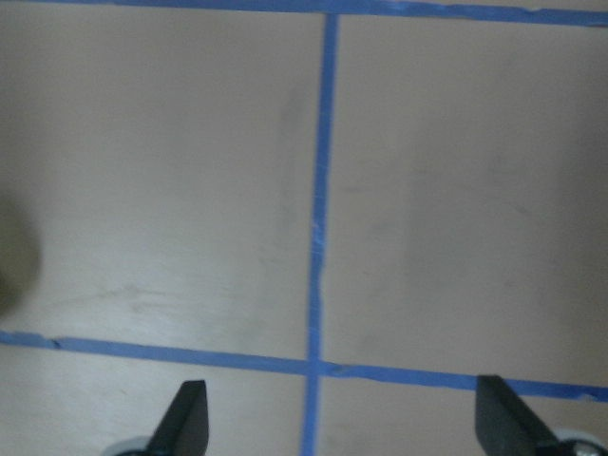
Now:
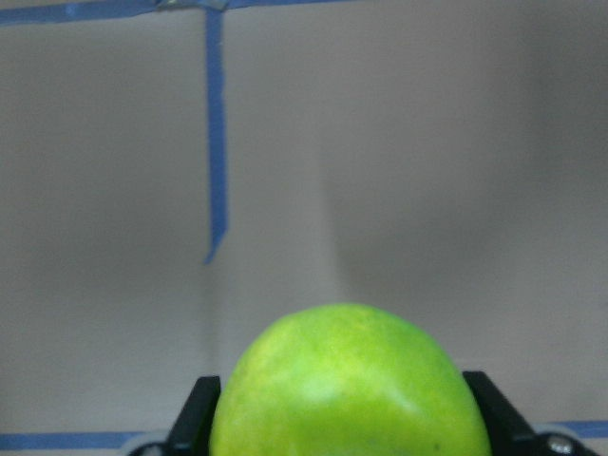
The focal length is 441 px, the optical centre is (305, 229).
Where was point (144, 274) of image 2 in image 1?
out of view
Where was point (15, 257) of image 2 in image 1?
out of view
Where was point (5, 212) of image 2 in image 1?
out of view
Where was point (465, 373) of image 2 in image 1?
on the gripper
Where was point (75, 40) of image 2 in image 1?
out of view
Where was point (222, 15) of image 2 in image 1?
out of view
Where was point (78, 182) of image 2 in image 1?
out of view
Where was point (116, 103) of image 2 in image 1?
out of view
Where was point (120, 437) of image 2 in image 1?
out of view
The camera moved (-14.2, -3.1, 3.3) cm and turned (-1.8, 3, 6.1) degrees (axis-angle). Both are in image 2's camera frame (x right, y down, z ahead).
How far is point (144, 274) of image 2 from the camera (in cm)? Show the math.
Same point in image 1: out of view, so can't triangulate
Estimated depth ≈ 26.1 cm
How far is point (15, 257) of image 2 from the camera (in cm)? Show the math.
Same point in image 1: out of view, so can't triangulate
Estimated depth ≈ 26.2 cm
